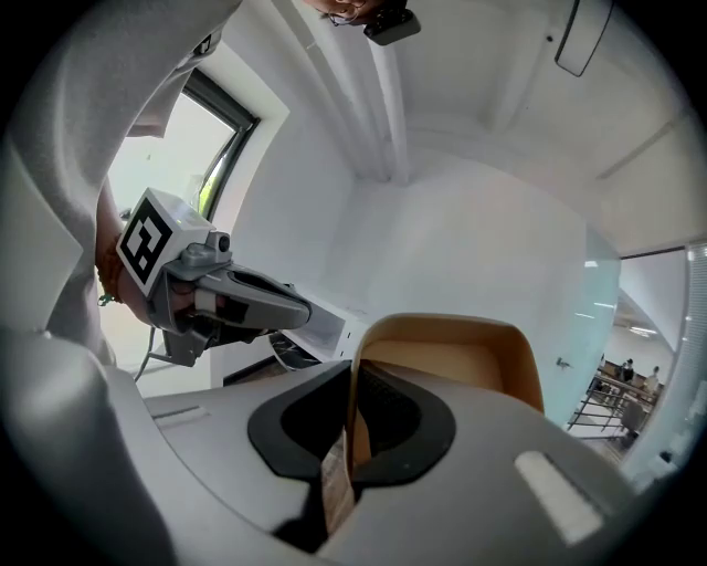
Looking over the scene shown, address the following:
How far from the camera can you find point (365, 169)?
4.594 feet

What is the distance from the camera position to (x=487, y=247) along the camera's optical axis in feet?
3.781

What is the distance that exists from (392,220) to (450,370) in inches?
58.28

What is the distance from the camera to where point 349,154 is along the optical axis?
3.995ft

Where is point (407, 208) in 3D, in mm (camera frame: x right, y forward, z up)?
(470, 1396, 665)

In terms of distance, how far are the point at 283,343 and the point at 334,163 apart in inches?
52.19

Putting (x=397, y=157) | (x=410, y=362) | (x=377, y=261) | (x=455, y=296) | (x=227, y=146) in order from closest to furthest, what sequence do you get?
1. (x=410, y=362)
2. (x=227, y=146)
3. (x=397, y=157)
4. (x=455, y=296)
5. (x=377, y=261)

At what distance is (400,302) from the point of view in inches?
55.22

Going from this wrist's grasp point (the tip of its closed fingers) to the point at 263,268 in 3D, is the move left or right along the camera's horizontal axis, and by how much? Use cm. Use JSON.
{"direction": "left", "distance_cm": 55.4}

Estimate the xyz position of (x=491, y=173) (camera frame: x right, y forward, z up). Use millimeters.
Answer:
(1268, 1130, 1017)

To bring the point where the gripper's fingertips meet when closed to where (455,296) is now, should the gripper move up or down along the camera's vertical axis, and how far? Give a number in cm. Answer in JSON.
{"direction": "down", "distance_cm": 6.6}

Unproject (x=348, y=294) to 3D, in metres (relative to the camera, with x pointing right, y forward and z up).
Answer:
(-0.059, 1.564, -0.117)

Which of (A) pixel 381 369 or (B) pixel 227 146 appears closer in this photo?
(A) pixel 381 369

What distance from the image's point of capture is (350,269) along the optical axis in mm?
1562

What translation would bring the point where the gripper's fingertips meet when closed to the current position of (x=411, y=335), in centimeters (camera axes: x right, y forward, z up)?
(5.4, 2.4, 0.9)

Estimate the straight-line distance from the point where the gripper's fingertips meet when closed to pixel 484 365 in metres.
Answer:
0.146

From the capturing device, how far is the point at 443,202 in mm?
1285

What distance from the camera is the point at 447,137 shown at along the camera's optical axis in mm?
1280

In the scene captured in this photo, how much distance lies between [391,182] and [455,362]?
1688mm

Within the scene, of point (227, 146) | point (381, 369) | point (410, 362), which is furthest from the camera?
point (227, 146)

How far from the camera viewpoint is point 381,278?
1.464m

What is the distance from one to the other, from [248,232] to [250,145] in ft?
1.763

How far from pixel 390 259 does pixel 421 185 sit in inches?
29.88

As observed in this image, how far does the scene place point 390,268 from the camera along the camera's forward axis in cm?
143.9

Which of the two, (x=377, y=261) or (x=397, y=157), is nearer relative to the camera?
(x=397, y=157)

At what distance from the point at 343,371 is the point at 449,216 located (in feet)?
5.118
